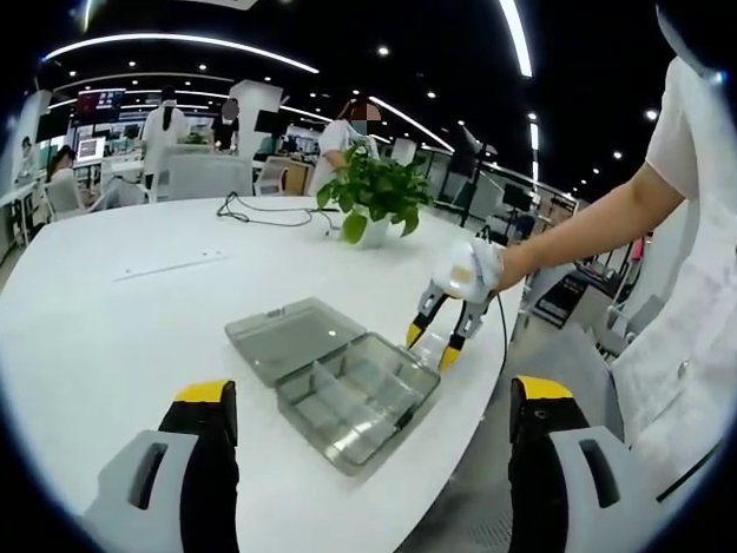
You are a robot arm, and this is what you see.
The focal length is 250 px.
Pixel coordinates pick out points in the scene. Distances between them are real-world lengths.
* **the point at 230,185 ↔ the point at 406,217 distance:** 88.9 cm
* **distance from the point at 480,274 to the point at 347,387:** 21.1 cm
* **depth of the point at 480,274:** 25.9 cm
* **real distance the point at 331,344 to the point at 446,228:** 141.8 cm
* **range to the point at 347,387:** 29.1 cm
* **deeper object, the point at 331,344 vs the point at 406,217:** the point at 406,217
